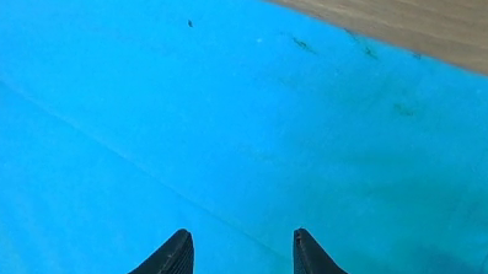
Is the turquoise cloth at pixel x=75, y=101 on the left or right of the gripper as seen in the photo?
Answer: left
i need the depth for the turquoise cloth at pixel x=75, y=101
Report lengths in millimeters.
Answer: about 272 mm
